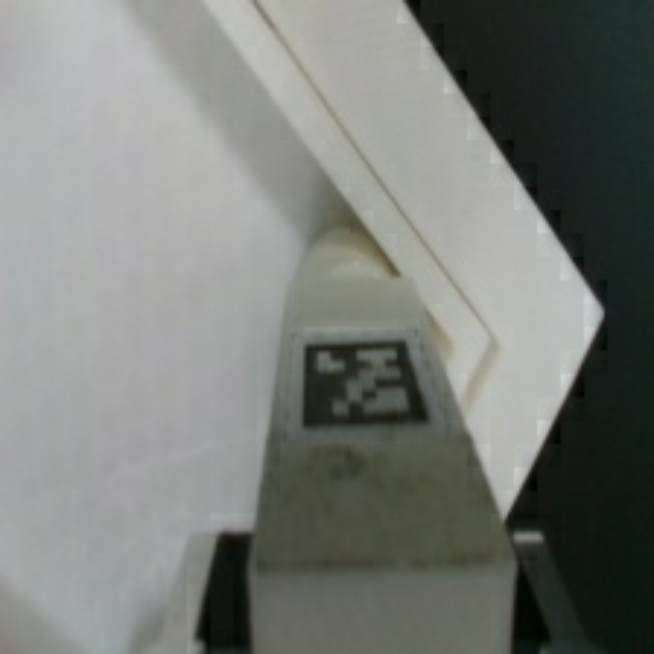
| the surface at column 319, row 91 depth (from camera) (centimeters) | 11 |
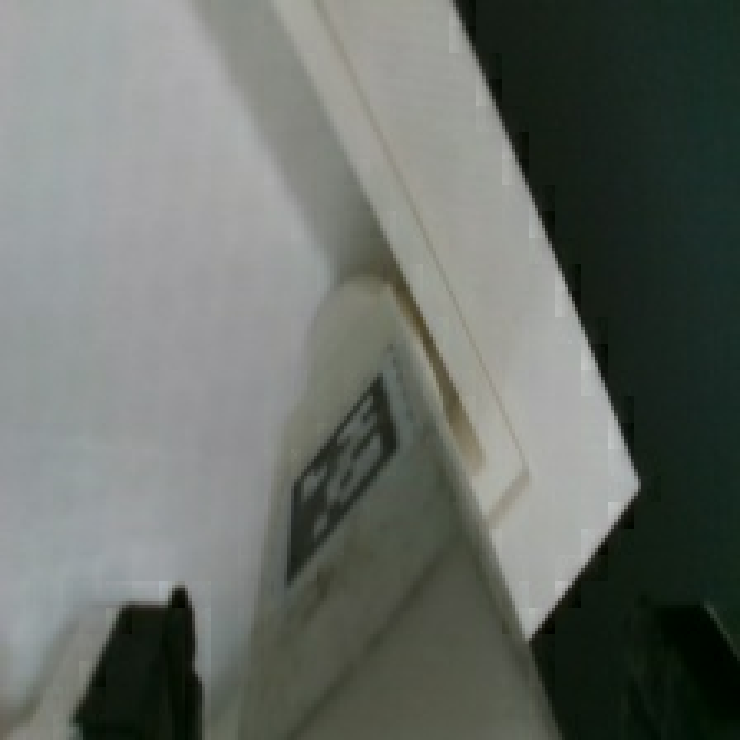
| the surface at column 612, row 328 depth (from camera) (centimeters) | 15 |
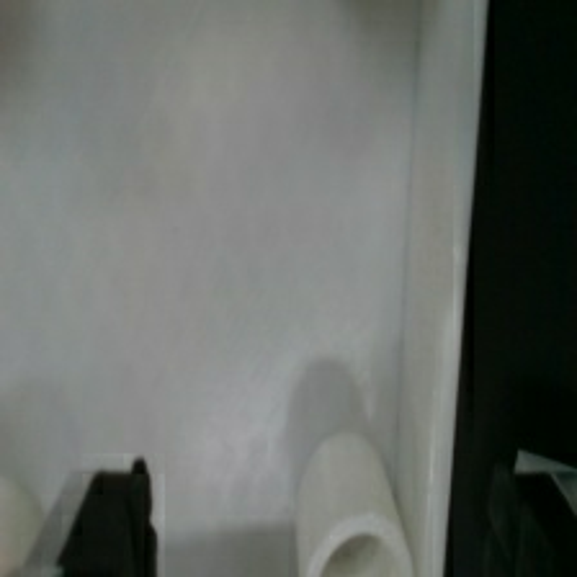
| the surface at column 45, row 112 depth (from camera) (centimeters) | 11 |
